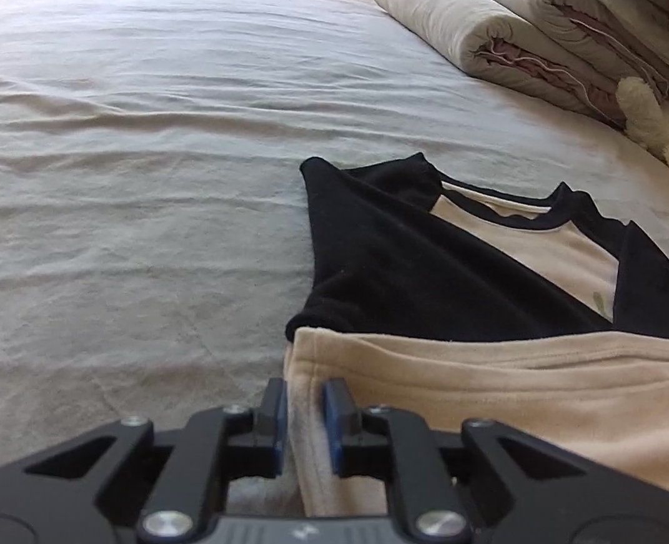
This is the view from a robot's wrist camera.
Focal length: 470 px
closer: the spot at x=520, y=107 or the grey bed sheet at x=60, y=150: the grey bed sheet at x=60, y=150
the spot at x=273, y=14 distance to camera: 75.8 cm
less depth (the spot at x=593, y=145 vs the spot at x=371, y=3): the spot at x=593, y=145
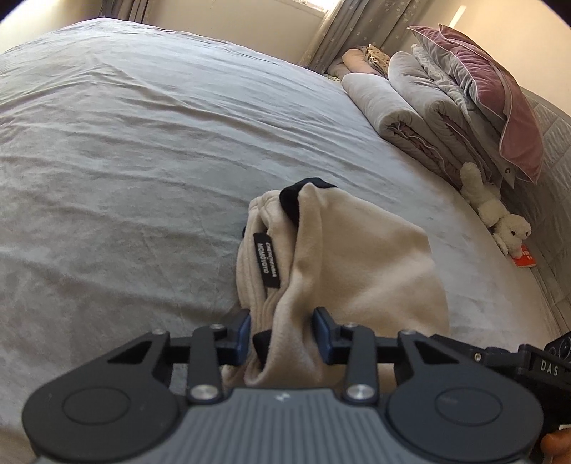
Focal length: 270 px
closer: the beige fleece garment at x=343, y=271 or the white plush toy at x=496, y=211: the beige fleece garment
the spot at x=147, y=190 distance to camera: 20.4 cm
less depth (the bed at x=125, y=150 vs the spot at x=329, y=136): the bed at x=125, y=150
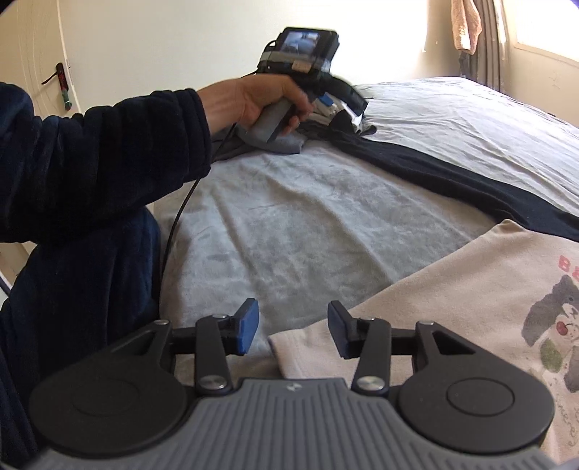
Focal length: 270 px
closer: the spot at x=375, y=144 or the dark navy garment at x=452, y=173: the dark navy garment at x=452, y=173
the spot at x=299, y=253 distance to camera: 26.7 cm
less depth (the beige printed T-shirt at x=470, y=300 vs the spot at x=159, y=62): the beige printed T-shirt at x=470, y=300
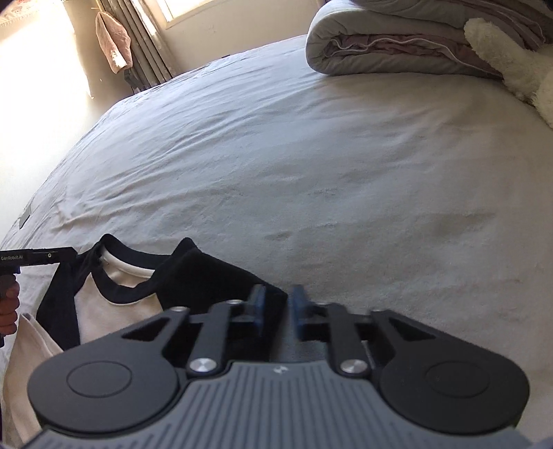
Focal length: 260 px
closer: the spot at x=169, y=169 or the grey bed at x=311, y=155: the grey bed at x=311, y=155
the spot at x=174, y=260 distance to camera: 19.0 cm
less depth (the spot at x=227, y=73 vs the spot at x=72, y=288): the spot at x=72, y=288
